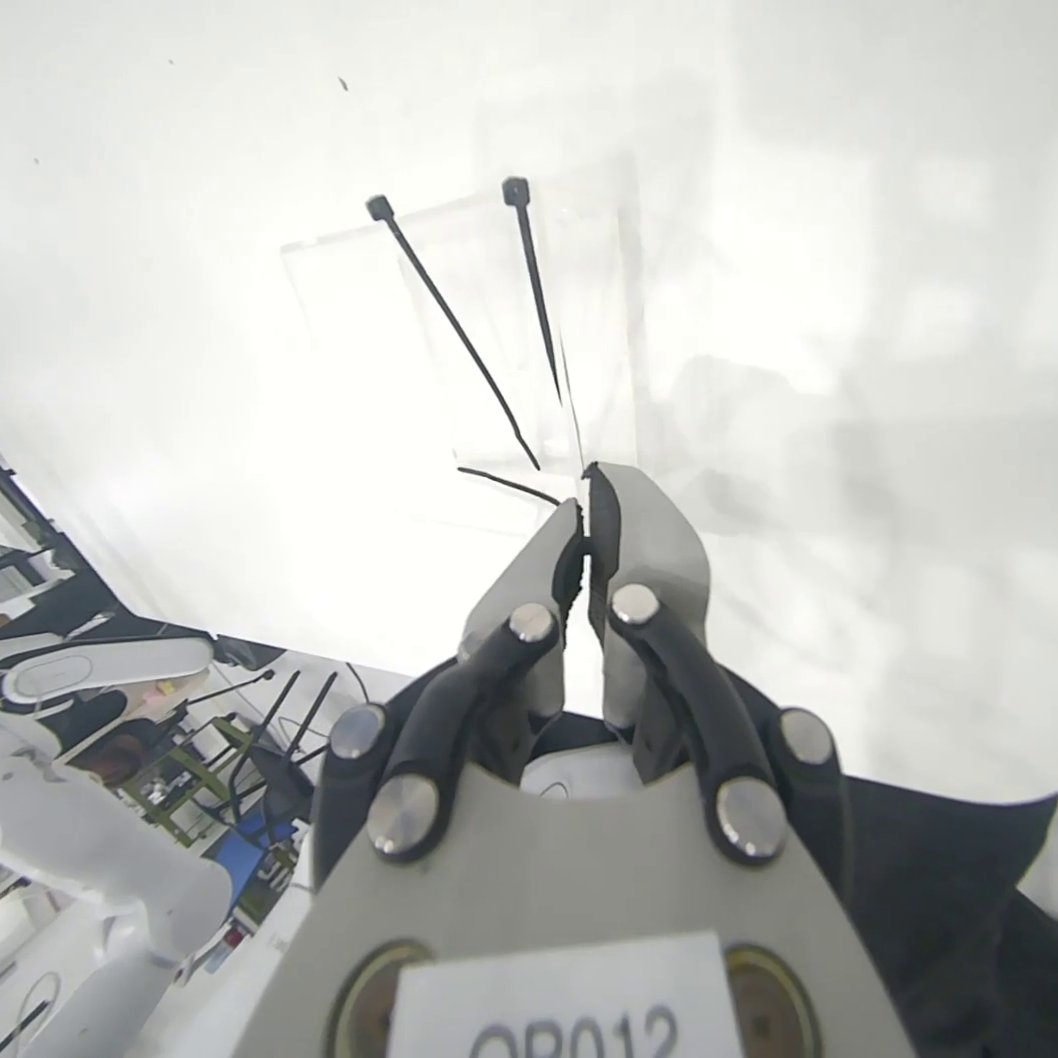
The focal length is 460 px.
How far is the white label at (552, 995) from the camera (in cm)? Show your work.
Real span ≈ 3.3 cm
Endpoints: (397, 995), (729, 995)
Span in the image = 729 - 397 = 332 px
Distance from the camera = focal length * real span / span in the image = 460 * 3.3 / 332 = 4.6 cm
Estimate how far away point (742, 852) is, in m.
0.05
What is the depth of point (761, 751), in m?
0.07
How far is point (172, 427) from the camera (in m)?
0.31
